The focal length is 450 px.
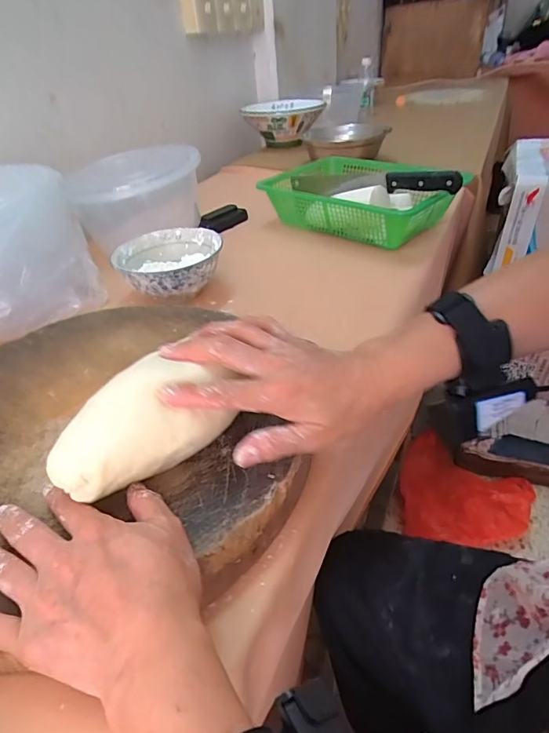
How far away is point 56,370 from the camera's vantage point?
1.434 ft

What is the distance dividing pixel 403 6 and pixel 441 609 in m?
2.41

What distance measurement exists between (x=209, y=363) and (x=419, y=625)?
0.34 meters

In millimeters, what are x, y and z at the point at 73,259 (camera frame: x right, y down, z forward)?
(-271, -144, 606)

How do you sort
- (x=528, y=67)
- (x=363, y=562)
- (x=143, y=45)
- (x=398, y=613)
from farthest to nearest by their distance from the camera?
(x=528, y=67), (x=143, y=45), (x=363, y=562), (x=398, y=613)

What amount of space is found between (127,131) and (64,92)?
0.19 meters

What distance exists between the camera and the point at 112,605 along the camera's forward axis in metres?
0.23

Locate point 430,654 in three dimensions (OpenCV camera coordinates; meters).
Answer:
(0.149, 0.274, 0.427)

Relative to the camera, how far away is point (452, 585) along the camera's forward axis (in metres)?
0.45

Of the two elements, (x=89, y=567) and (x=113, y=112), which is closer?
(x=89, y=567)

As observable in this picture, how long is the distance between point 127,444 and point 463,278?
898 millimetres

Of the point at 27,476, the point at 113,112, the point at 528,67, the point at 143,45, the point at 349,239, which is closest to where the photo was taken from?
the point at 27,476

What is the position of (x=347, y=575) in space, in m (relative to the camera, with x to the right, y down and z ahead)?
(0.085, 0.244, 0.524)

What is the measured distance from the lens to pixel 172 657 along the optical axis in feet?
0.66

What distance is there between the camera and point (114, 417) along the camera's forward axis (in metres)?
0.28

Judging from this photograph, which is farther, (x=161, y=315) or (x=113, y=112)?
(x=113, y=112)

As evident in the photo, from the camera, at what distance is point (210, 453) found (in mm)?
336

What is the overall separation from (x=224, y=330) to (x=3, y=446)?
0.20 metres

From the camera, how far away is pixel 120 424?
27.9cm

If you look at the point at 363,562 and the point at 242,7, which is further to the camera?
the point at 242,7

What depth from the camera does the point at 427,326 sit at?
0.32 meters

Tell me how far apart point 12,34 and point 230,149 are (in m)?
0.89

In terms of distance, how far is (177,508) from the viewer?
30.1cm
